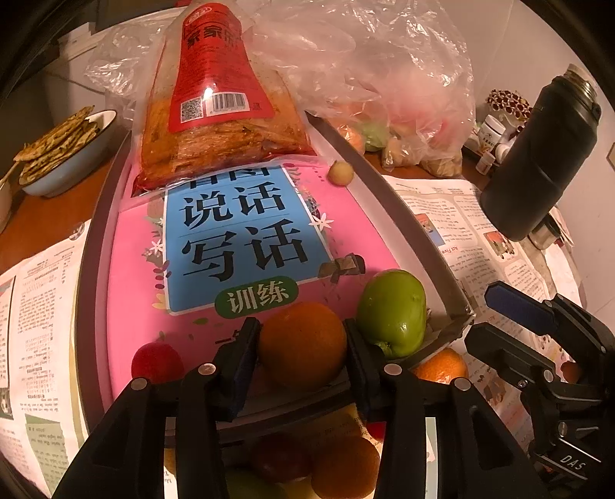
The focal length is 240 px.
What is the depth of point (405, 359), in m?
0.106
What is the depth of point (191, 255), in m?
0.148
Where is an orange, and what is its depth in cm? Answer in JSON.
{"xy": [302, 342], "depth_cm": 9.0}
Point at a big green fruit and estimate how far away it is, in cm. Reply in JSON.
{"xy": [391, 312], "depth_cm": 10.1}
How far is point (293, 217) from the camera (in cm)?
17.9
